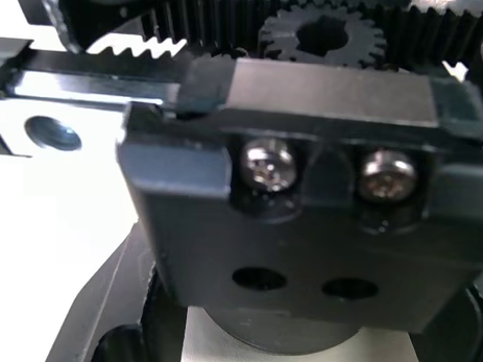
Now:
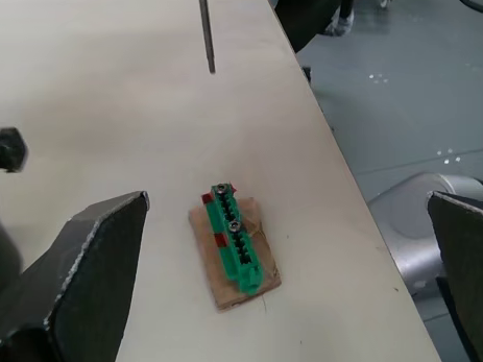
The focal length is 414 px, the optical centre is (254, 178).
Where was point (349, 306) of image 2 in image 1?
out of view
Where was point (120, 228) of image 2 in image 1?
on the gripper
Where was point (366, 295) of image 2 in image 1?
out of view
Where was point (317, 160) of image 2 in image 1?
out of view
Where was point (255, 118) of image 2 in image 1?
out of view
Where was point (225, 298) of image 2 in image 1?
out of view
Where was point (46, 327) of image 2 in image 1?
on the gripper
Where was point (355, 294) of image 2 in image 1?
out of view
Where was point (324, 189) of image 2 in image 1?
out of view
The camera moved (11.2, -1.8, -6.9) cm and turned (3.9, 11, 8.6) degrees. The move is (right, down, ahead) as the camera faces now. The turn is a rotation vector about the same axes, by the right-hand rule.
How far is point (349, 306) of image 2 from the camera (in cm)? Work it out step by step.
Match in image 1: out of view, so can't triangulate
Estimated depth ≈ 16.6 cm
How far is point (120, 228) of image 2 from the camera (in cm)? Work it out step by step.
Match in image 1: it moves with the camera, so can't triangulate
Estimated depth ≈ 8.3 cm
